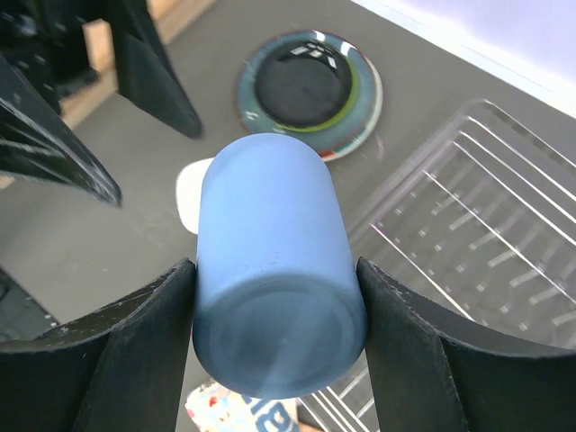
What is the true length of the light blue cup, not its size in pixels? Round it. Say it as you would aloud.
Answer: twelve centimetres
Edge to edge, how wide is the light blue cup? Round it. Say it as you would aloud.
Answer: six centimetres
